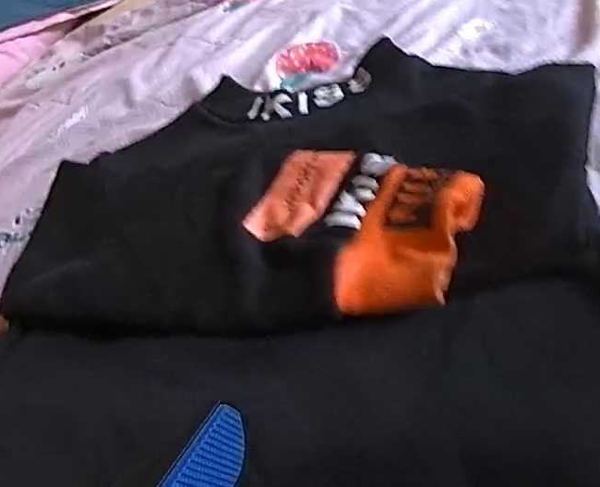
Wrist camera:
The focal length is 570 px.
1. What is the distance between the camera and the spot at (563,2)? (Unit: inches)
16.4 inches
2. Please tell me whether the spot at (217,353) or the spot at (372,413) is farther from the camera.
the spot at (217,353)
3. Can you tell if the spot at (483,456) is more than 4.8 inches away from the camera?
yes
4. Find the distance between the spot at (241,180) and the camera. (Unit: inches)
13.6 inches
5. What's the distance from my viewpoint to the spot at (11,483)? (Unit: inches)
10.6 inches
6. Not the pixel distance, the real one: how far is the spot at (153,105) from the spot at (241,180)? (Unit: inches)
9.6 inches
7. What's the depth of the spot at (153,105) in this frame? (Unit: inches)
21.3 inches
8. Distance, the spot at (217,353) to the spot at (11,483)? (Unit: inches)
5.9 inches
